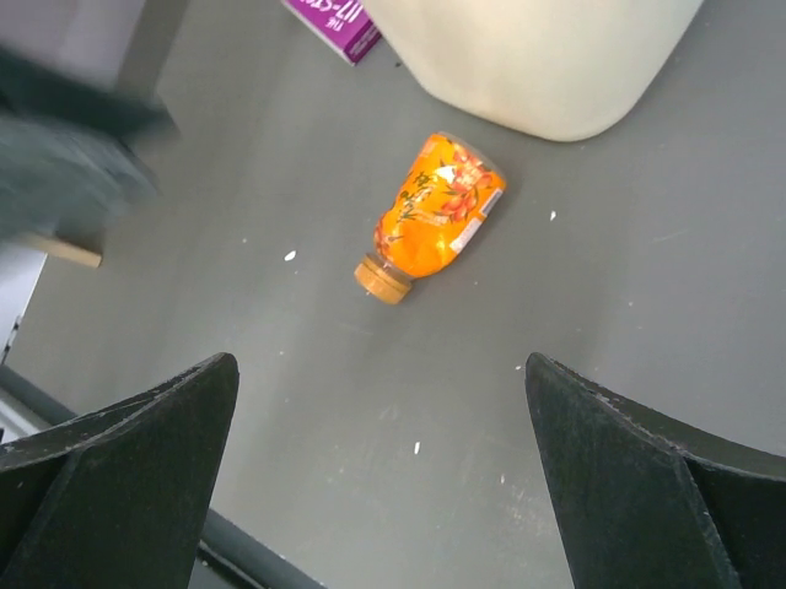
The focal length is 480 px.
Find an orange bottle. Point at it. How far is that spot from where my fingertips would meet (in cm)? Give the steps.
Where the fingertips would meet: at (380, 364), depth ≈ 14.9 cm
Orange bottle: at (451, 189), depth ≈ 30.7 cm
Ahead = object depth − fingertip depth = 30.7 − 14.9 = 15.8 cm
Right of the fingertips ≈ 4.1 cm
Down from the fingertips ≈ -9.0 cm
Distance = √(ahead² + right² + down²) = √(15.8² + 4.1² + (-9.0)²) = 18.6 cm
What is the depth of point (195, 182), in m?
0.502
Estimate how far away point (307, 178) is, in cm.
43.5
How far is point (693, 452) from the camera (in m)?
0.077
